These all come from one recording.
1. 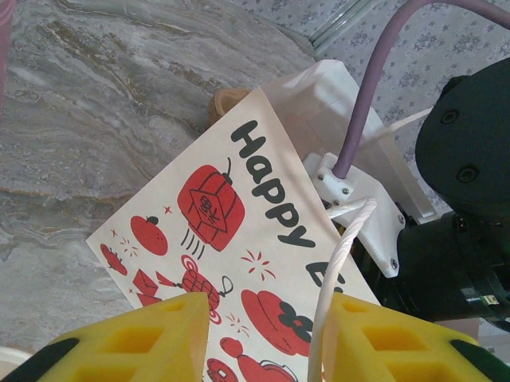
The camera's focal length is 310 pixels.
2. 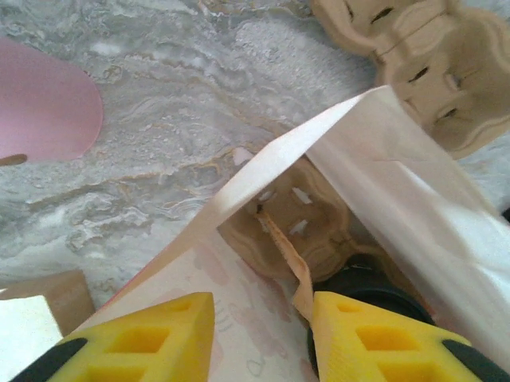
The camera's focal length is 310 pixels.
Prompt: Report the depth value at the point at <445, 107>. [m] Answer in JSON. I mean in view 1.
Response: {"value_m": 0.116}

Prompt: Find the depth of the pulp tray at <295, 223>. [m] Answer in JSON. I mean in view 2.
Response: {"value_m": 0.327}

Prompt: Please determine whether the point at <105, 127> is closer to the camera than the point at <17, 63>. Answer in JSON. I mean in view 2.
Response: {"value": false}

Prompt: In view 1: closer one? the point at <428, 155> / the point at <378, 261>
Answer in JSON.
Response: {"value": "point at <428, 155>"}

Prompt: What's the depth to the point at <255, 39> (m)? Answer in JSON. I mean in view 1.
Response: {"value_m": 0.675}

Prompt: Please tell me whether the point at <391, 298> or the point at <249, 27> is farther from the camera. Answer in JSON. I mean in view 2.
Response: {"value": "point at <249, 27>"}

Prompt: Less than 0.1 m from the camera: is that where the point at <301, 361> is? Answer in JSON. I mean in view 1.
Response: {"value": false}

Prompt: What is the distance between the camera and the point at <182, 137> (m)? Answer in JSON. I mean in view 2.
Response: {"value_m": 0.328}

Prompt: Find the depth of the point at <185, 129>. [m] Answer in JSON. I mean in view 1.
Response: {"value_m": 0.453}

